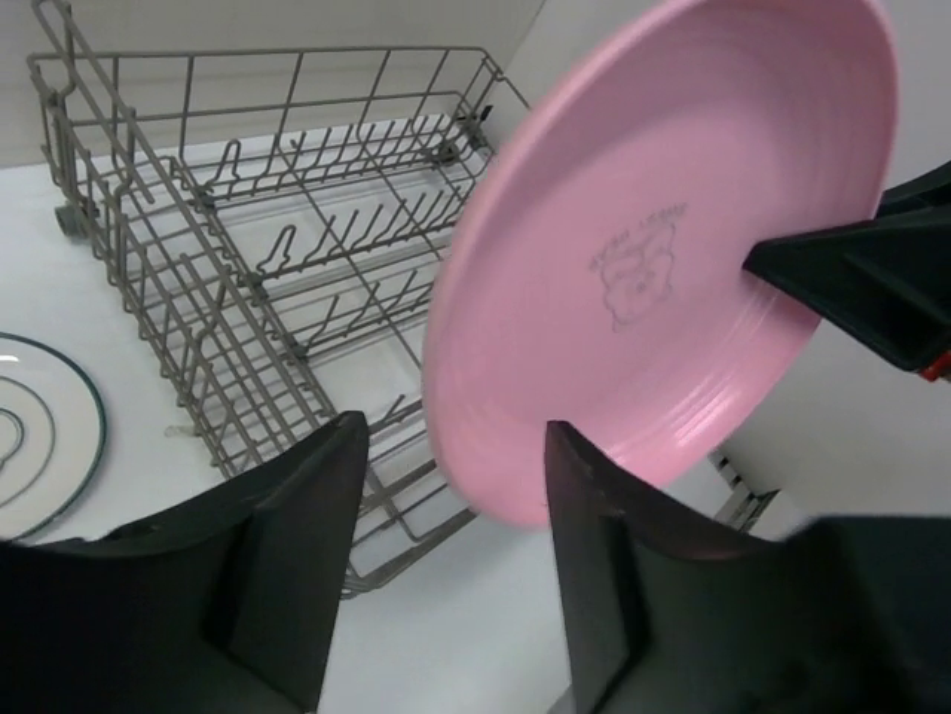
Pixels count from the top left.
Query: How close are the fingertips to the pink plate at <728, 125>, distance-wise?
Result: 134 millimeters.
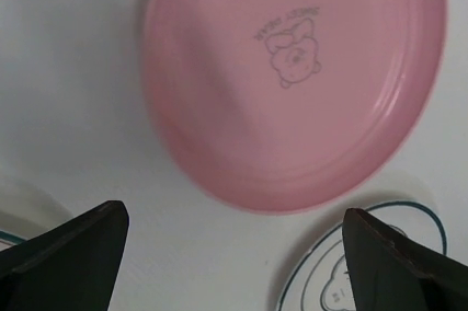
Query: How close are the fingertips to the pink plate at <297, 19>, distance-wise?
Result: 154 millimeters.
